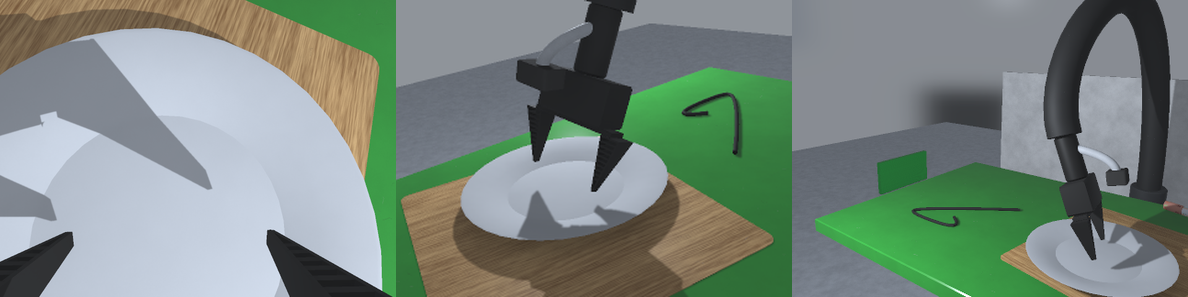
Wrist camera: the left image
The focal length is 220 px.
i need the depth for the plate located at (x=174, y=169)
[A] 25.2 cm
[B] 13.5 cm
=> [B] 13.5 cm
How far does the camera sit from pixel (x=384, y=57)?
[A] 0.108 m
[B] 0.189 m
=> [B] 0.189 m
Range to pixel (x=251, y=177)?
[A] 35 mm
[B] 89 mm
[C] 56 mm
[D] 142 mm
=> [D] 142 mm
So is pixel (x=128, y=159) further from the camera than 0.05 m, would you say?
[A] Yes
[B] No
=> [A] Yes
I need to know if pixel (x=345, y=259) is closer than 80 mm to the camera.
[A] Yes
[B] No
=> [B] No
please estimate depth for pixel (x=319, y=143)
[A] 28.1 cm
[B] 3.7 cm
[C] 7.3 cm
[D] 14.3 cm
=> [D] 14.3 cm
